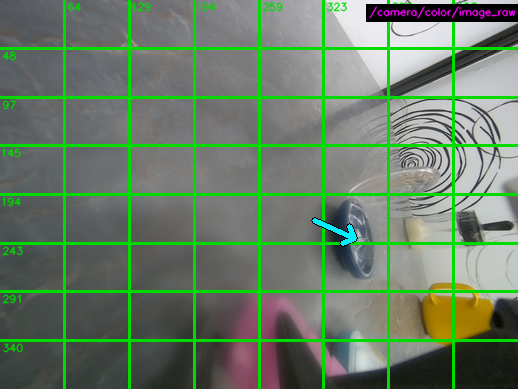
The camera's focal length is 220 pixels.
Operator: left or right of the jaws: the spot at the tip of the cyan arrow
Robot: Right.
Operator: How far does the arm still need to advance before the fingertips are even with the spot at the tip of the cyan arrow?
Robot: 10.5 centimetres.
